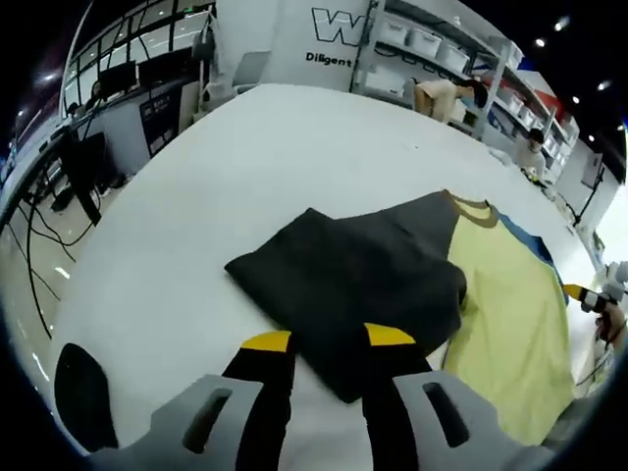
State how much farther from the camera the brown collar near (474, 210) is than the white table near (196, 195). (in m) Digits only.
0.069

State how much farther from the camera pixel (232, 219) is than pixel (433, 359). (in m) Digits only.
0.063

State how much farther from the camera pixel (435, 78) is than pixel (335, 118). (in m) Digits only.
1.350

